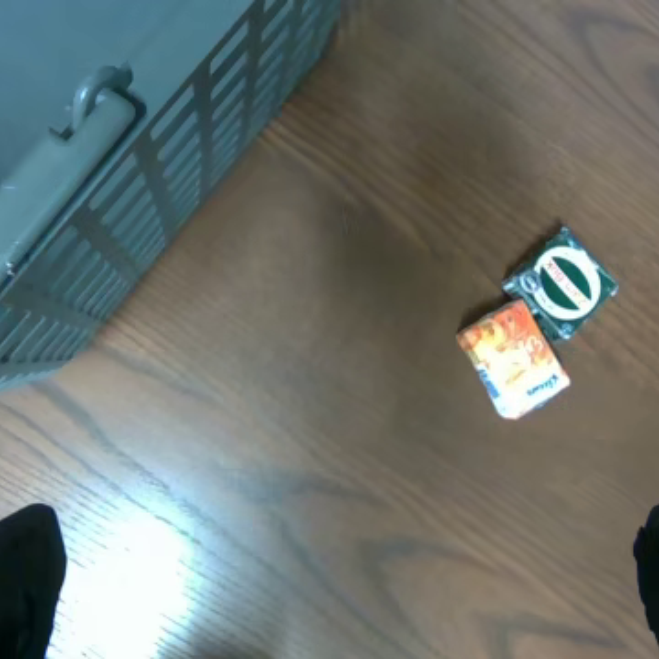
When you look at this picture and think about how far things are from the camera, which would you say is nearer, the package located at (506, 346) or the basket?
The basket
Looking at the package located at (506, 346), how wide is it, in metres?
0.053m
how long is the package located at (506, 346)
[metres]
0.076m
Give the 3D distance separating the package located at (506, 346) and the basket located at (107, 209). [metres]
0.289m
